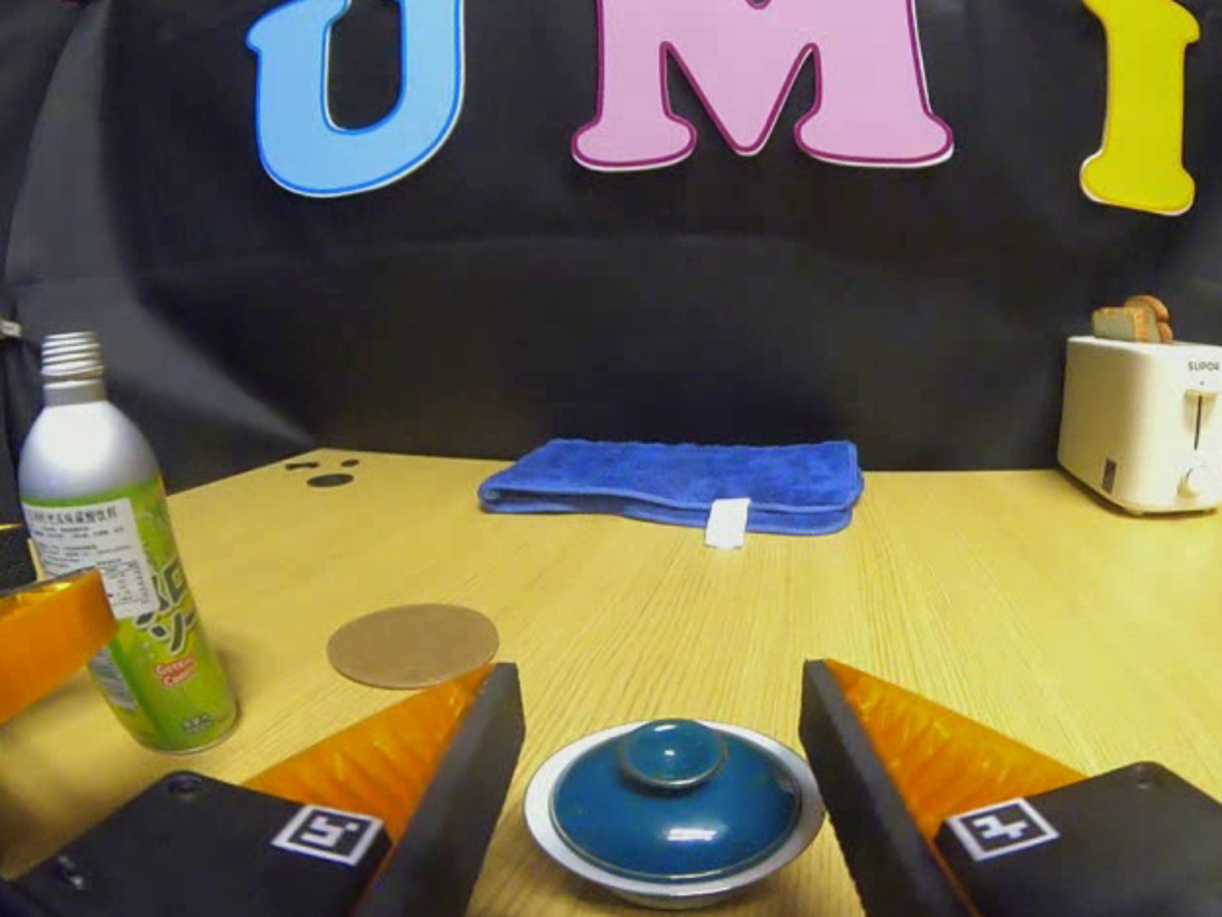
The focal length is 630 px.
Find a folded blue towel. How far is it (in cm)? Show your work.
Position in the image: (675, 480)
Opposite edges: (478, 491), (861, 494)
Span in pixels = √((861 − 478)² + (494 − 491)²) = 383 px
True span ≈ 36.9 cm
Distance from the camera = focal length × true span ÷ span in pixels = 630 × 36.9 ÷ 383 = 60.7 cm
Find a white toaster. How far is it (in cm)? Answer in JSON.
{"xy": [1148, 423], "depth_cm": 41.7}
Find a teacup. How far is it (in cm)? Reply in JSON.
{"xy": [675, 812], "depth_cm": 12.1}
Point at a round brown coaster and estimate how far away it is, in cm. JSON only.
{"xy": [411, 646], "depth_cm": 29.9}
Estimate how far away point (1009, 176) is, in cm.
52.5
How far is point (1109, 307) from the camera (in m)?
0.556
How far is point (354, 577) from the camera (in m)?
0.396
